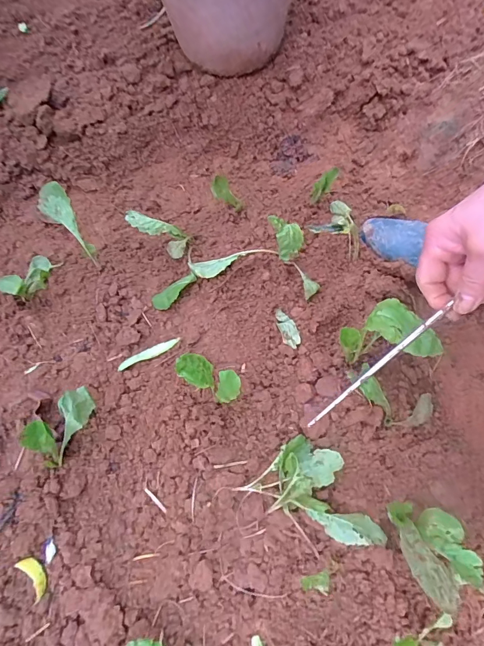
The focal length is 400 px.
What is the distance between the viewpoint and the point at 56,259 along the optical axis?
842 mm

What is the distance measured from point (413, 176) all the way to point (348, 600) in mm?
734

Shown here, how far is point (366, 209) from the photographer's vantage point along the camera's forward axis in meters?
0.750

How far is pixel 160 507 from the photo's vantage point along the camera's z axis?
1.797 feet

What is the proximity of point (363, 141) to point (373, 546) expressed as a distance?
0.777m

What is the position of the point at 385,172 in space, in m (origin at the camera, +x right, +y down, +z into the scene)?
(0.294, -0.307, 0.827)

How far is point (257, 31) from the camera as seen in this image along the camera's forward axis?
814mm

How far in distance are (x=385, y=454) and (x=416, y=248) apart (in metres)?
0.321

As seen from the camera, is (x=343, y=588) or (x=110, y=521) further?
(x=110, y=521)

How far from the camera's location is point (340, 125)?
0.896 meters

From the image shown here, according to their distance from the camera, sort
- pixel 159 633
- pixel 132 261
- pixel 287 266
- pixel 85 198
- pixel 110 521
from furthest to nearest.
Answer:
pixel 85 198
pixel 132 261
pixel 287 266
pixel 110 521
pixel 159 633

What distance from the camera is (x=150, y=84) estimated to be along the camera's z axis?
93.5cm

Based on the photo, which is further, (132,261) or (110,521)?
(132,261)

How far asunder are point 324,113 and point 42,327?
73.4 centimetres

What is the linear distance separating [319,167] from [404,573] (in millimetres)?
742

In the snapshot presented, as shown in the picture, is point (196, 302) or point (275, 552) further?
point (196, 302)

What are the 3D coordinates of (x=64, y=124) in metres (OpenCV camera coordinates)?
(-0.406, -0.456, 0.928)

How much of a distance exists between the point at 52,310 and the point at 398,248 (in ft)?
1.999

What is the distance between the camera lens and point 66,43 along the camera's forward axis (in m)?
1.039

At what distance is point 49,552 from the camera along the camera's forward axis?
551 millimetres

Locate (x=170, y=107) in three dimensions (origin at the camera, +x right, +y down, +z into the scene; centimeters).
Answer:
(-16.4, -49.0, 92.1)

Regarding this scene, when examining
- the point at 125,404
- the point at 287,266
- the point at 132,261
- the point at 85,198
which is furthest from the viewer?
the point at 85,198

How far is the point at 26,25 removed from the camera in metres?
1.155
